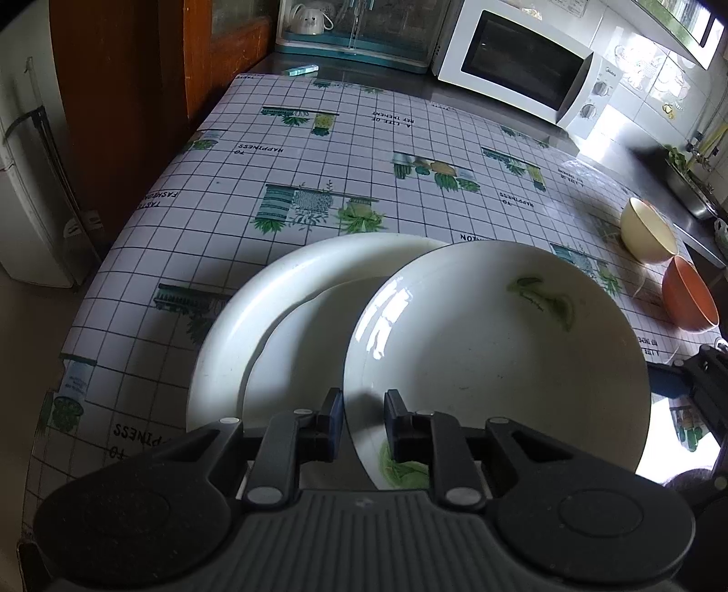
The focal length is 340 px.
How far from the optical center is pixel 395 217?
0.958ft

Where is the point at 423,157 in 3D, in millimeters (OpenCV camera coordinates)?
(71, -186, 366)

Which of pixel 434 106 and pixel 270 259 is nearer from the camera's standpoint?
pixel 270 259

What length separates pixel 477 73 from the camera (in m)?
0.58

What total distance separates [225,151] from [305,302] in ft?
0.75

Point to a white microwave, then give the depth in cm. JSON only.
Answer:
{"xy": [523, 68], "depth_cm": 54.7}

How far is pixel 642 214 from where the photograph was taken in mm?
381

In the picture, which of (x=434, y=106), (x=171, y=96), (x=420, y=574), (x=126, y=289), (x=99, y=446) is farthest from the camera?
(x=434, y=106)

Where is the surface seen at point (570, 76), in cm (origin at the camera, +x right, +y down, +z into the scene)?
(48.4, -55.8, 53.0)

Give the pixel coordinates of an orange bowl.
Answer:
(690, 298)

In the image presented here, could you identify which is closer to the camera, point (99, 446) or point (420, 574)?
point (420, 574)

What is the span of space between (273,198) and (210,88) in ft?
1.09

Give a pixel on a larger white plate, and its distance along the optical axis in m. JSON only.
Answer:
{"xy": [255, 328], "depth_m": 0.176}

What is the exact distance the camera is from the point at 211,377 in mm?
149

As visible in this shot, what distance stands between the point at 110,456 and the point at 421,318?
0.20m

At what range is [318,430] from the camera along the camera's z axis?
107mm

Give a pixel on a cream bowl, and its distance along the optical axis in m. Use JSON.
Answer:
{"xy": [649, 239], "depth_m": 0.331}

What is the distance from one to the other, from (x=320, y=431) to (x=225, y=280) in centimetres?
15.6

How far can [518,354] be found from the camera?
0.18 metres

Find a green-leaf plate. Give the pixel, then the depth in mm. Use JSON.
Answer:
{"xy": [496, 355], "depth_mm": 186}

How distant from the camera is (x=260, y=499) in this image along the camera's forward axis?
57 millimetres

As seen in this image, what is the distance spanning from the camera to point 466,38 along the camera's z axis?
1.666 ft

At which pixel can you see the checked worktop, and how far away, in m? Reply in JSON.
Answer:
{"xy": [291, 150], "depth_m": 0.326}
